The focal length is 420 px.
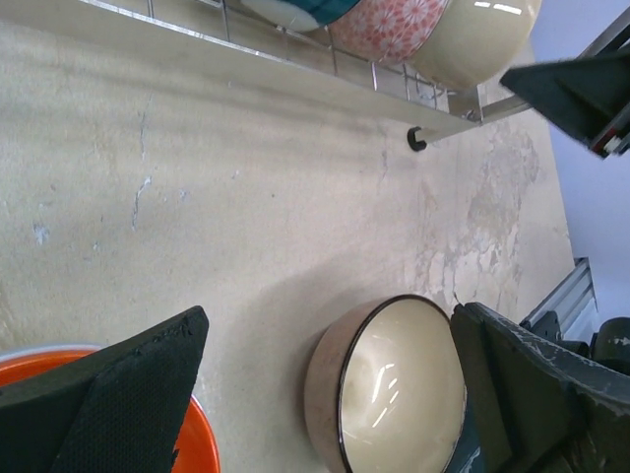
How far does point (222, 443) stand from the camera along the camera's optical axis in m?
0.249

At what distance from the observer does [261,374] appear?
0.270 meters

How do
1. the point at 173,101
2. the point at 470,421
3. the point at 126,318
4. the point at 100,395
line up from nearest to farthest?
the point at 100,395 < the point at 126,318 < the point at 173,101 < the point at 470,421

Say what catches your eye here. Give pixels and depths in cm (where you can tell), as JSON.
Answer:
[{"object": "orange-red bowl", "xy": [25, 370]}, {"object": "brown bowl", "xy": [395, 384], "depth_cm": 31.8}]

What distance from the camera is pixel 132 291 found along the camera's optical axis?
0.227 metres

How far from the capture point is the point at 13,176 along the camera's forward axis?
202 millimetres

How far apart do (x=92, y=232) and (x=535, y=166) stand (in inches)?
23.08

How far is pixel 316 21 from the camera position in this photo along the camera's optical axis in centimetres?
22.0

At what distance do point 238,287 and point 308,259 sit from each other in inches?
2.30

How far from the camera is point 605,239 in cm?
64.9

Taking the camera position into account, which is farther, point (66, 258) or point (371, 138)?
point (371, 138)

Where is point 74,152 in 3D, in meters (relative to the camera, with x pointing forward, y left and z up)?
(0.218, 0.116, 0.041)

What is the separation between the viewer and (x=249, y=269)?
273 millimetres

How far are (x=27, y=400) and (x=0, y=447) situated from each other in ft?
0.041

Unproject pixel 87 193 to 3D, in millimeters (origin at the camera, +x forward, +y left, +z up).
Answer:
(220, 111, 21)

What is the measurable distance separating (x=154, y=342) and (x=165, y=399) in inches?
0.70

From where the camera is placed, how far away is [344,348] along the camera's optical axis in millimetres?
237

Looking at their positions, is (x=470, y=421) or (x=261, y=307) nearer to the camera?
(x=261, y=307)
